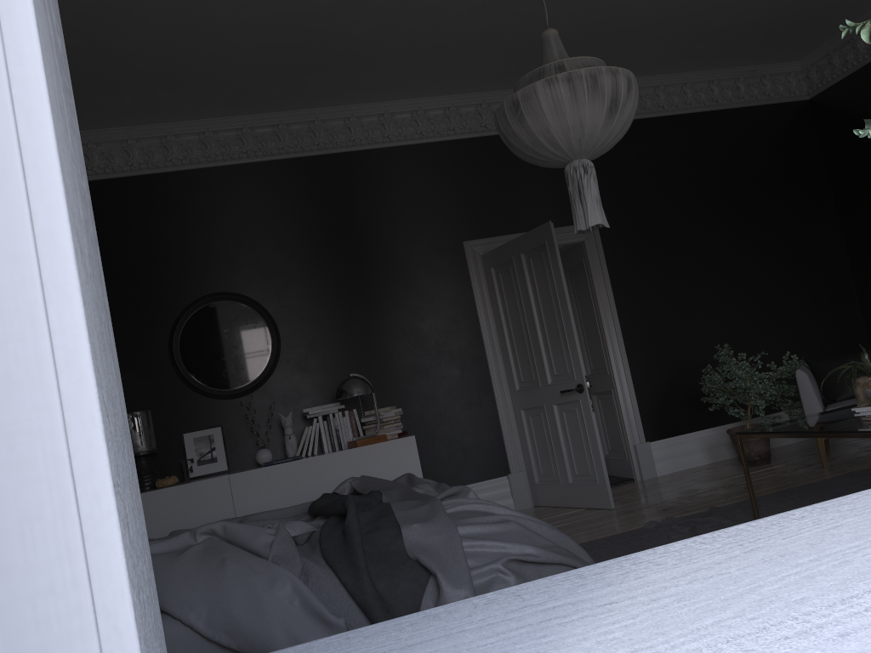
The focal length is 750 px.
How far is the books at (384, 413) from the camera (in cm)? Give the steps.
Edges: (361, 414), (402, 410)
Real span ≈ 35.4 cm
Span in the image = √((402 - 361)² + (414 - 410)²) = 41 px
Distance = focal length · real span / span in the image = 750 · 35.4 / 41 = 647.6 cm
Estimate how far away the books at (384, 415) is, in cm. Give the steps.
Edges: (360, 416), (402, 412)
Real span ≈ 36.2 cm
Span in the image = √((402 - 360)² + (416 - 412)²) = 42 px
Distance = focal length · real span / span in the image = 750 · 36.2 / 42 = 646.4 cm
